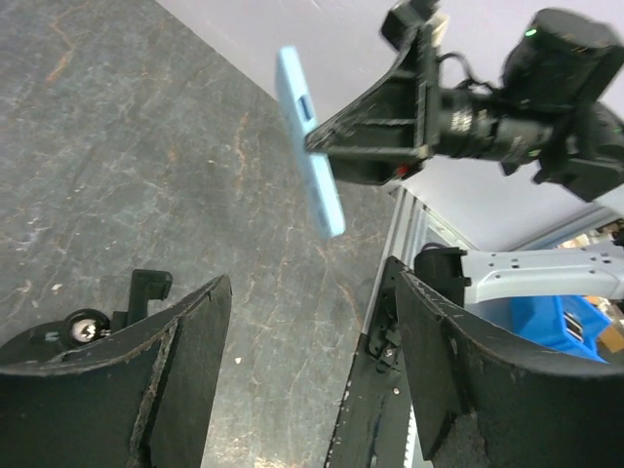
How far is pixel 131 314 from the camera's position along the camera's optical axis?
0.733 ft

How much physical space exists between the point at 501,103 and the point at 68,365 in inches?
13.55

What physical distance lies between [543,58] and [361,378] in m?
0.429

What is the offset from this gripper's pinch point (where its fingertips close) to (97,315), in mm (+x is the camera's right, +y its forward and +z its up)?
(-129, 76, -29)

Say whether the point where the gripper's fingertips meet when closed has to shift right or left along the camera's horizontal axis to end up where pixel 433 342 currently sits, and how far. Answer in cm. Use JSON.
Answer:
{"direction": "right", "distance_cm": 3.3}

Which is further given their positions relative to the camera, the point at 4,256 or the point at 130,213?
the point at 130,213

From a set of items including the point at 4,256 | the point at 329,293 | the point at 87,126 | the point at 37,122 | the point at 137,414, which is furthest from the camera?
the point at 329,293

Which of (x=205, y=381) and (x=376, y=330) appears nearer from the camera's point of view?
(x=205, y=381)

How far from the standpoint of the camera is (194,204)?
20.16 inches

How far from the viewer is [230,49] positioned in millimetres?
710

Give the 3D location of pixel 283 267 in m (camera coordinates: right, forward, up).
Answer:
(-0.049, 0.547, -0.046)

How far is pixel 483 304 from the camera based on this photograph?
786mm

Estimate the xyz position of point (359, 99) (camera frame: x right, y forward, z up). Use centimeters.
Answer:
(3.0, 27.8, 9.9)

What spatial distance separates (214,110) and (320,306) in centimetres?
35.6

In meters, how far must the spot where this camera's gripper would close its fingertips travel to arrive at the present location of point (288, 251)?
0.420

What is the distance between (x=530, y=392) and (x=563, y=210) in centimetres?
85.1

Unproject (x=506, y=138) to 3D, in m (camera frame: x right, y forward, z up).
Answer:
(0.158, 0.318, 0.081)

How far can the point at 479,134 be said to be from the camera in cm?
31.4

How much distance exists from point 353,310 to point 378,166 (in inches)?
11.28

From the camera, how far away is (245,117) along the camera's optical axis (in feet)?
2.140

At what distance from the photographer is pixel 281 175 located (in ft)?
2.081

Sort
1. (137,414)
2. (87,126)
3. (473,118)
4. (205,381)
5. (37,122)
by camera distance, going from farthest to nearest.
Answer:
(87,126) > (37,122) > (473,118) > (205,381) > (137,414)

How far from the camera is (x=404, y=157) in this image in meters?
0.282

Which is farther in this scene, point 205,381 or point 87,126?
point 87,126

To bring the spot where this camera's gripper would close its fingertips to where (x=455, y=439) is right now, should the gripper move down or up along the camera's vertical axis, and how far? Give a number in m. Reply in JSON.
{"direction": "down", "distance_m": 0.029}

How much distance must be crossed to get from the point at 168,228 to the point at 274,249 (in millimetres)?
150

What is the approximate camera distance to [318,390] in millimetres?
486
